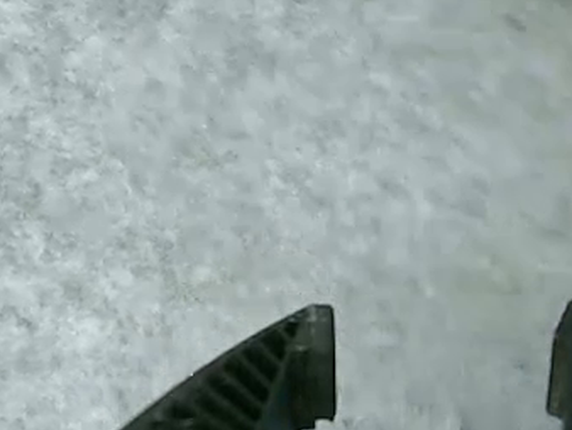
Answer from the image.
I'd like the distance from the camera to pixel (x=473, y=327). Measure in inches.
8.9 in
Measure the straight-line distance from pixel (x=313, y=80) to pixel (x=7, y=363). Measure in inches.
5.2 in
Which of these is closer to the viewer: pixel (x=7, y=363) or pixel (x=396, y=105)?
Pixel (x=396, y=105)
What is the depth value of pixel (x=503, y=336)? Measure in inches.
8.9 in
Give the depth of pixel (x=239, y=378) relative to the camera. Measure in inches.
4.4 in
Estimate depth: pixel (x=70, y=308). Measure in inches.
9.2 in
